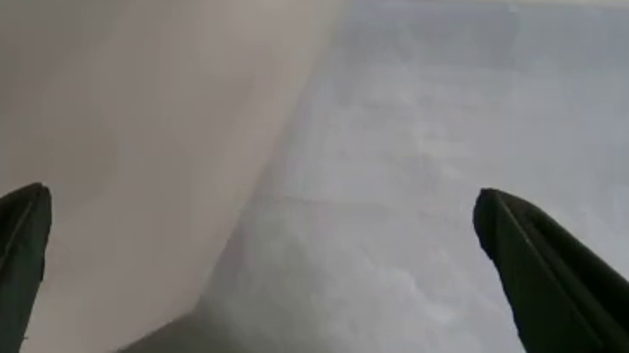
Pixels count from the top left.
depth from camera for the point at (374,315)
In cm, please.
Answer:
Close to 71.5 centimeters.
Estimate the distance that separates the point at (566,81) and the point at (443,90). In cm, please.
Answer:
14.6 centimeters
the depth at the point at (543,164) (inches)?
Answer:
Looks like 29.5 inches.
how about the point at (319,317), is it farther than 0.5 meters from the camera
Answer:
Yes
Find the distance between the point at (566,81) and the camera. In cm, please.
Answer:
The depth is 75.8 centimeters.
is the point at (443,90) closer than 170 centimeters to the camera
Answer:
Yes
